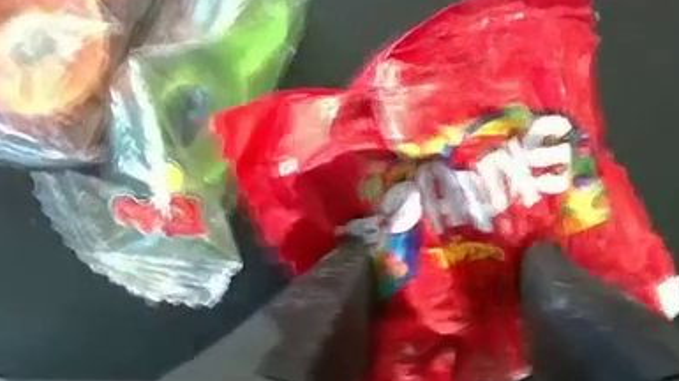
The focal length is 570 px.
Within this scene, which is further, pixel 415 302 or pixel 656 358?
pixel 415 302

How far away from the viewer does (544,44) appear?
0.287 feet

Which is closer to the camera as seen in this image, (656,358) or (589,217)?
(656,358)

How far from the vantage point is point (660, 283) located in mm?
88

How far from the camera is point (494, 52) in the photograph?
0.088 m

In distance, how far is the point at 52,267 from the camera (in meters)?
0.093

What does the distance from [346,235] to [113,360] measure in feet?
0.133

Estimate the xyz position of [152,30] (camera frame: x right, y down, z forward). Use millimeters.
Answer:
(-29, -25, 93)

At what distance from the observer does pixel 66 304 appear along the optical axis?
0.092 metres

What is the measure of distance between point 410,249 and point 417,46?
1.27 inches

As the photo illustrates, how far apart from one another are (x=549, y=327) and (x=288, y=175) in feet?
0.151

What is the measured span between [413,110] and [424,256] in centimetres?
2.3

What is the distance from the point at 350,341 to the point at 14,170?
0.189ft

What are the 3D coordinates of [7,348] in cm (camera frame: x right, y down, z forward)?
(-5.0, 2.4, 9.2)

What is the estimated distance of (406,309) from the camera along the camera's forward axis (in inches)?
3.56

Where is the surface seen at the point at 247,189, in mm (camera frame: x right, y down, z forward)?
(-14, 0, 91)

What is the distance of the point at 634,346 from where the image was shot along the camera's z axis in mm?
65

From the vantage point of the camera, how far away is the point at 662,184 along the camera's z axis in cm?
9.7

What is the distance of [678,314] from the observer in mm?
95
